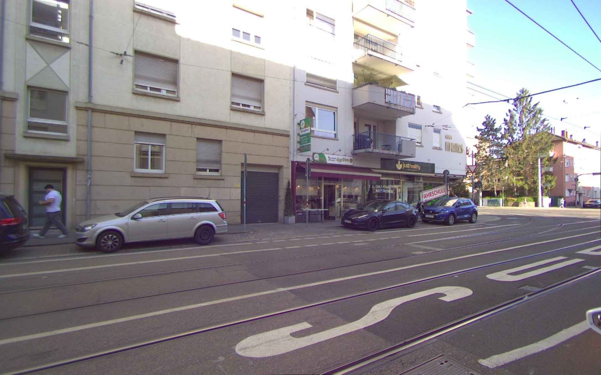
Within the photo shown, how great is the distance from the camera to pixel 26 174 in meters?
11.1

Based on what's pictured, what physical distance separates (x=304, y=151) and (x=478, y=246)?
10405 millimetres

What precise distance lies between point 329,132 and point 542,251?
1263 cm

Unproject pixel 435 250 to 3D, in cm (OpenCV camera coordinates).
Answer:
(355, 156, 823)

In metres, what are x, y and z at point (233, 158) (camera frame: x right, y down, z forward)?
(-3.34, -1.44, 14.93)

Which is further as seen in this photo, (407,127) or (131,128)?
(407,127)

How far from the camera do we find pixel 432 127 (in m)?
24.0

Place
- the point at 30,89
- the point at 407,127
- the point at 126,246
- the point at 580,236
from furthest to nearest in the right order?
the point at 407,127, the point at 30,89, the point at 580,236, the point at 126,246

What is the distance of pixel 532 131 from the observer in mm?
52112

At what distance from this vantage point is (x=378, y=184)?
70.6ft

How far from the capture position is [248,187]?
1577 cm

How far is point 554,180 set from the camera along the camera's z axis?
191 feet

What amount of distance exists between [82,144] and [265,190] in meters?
8.08

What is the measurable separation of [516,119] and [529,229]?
51692 millimetres

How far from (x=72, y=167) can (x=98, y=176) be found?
0.83 m

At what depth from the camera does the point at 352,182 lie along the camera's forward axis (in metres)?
20.3

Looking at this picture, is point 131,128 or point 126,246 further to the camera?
point 131,128

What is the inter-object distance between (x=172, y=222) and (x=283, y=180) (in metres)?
7.53

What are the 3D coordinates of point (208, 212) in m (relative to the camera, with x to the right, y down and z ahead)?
(-3.16, 0.74, 10.38)

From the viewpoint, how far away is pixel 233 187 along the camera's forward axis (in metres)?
14.9

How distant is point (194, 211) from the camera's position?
33.3 ft

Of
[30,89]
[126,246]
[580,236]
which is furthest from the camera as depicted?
[30,89]

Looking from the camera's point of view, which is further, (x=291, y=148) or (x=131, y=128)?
(x=291, y=148)
